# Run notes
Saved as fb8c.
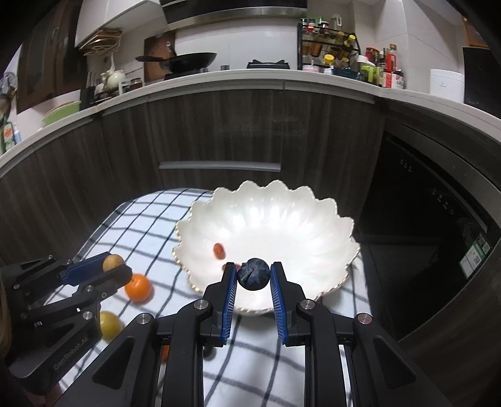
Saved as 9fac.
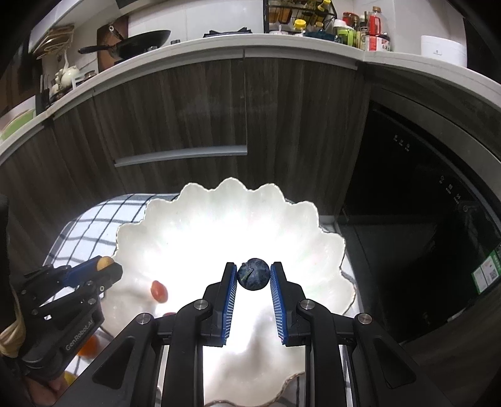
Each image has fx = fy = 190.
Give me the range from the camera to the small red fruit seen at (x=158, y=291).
Around 20.6 centimeters
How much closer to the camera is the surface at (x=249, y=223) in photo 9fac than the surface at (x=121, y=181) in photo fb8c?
67.2 centimeters
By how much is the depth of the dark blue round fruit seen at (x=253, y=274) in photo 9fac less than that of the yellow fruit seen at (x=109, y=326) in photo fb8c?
6.0 centimeters
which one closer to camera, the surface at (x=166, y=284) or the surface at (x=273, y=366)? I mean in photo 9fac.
The surface at (x=273, y=366)
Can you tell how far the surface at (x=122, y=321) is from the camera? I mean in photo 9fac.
Around 15.5 centimeters
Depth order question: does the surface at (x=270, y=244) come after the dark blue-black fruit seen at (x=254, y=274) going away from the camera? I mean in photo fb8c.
Yes
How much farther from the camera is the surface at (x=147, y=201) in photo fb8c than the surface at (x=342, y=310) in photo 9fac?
32.8 centimeters
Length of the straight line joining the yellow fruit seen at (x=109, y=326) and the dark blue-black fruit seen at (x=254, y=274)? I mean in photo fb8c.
Around 23.2 centimeters
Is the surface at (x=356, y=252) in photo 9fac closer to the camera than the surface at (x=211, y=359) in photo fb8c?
No
